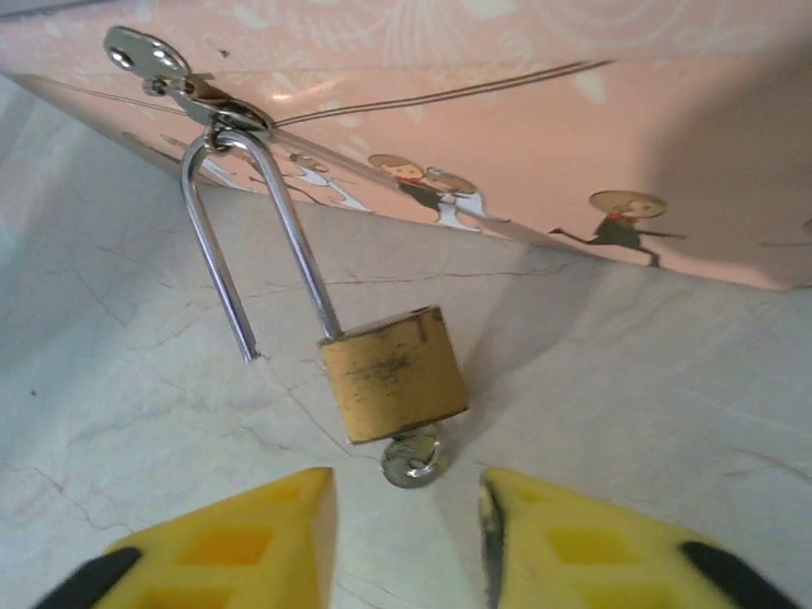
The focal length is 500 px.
If a vertical crop line were drawn between the clasp at (192, 89) and the key at (412, 461), which side, right or left, should you keep to retain the clasp at (192, 89)? left
If you crop this photo a little at a time from the top edge, which of the key at (412, 461) or the clasp at (192, 89) gets cut off first? the clasp
From the camera's viewpoint, on which side of the clasp at (192, 89) is the key at (412, 461) located: right or left? right
